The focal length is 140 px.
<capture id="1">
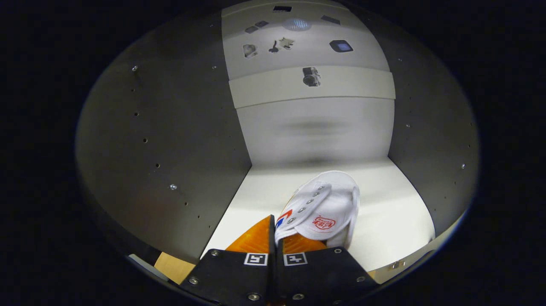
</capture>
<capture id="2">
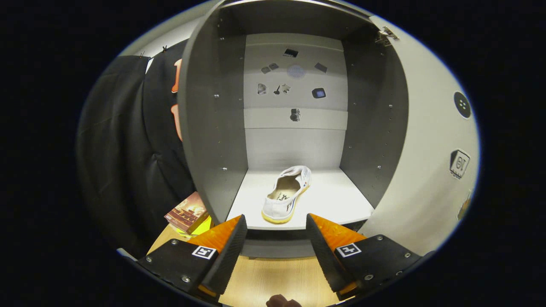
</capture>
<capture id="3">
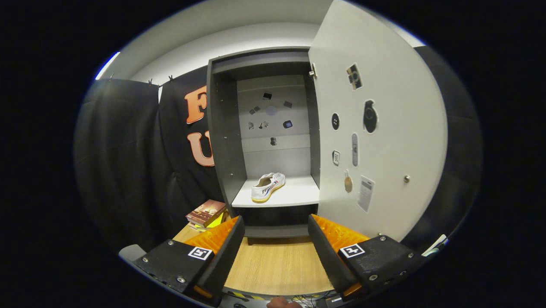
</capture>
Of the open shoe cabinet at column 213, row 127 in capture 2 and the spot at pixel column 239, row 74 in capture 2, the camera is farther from the spot at pixel column 239, row 74 in capture 2.
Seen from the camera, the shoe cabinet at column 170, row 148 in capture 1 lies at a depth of 13 cm.
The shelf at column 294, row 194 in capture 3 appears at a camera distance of 56 cm.
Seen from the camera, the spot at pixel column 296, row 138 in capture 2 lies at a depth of 49 cm.
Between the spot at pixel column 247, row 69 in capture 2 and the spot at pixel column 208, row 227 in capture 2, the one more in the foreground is the spot at pixel column 247, row 69 in capture 2.
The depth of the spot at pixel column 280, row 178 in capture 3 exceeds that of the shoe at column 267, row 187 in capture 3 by 9 cm.
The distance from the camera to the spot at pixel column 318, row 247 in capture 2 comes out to 9 cm.
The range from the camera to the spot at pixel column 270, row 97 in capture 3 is 70 cm.
